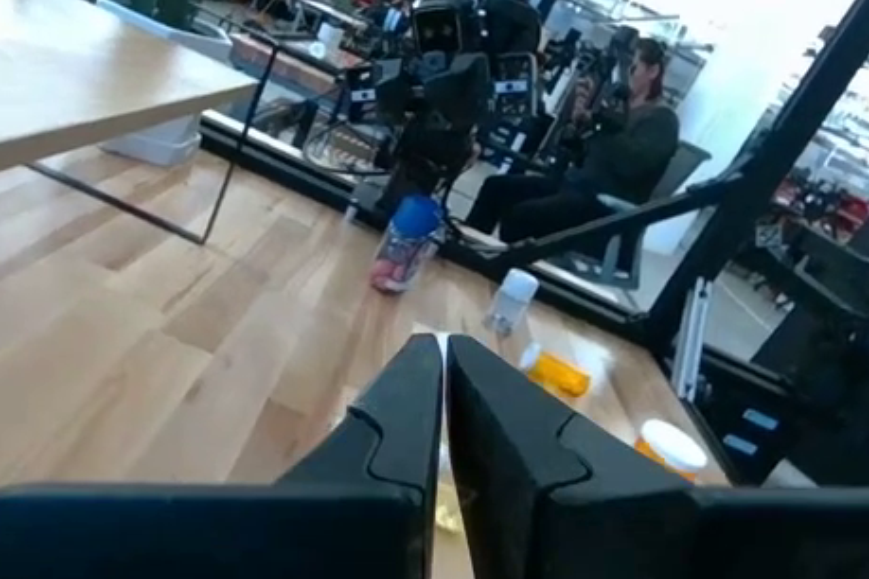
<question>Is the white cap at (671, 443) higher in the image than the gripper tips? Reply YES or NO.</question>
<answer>NO</answer>
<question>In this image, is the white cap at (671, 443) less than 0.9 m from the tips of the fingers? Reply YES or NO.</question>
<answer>YES</answer>
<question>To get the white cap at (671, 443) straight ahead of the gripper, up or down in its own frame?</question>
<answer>down</answer>
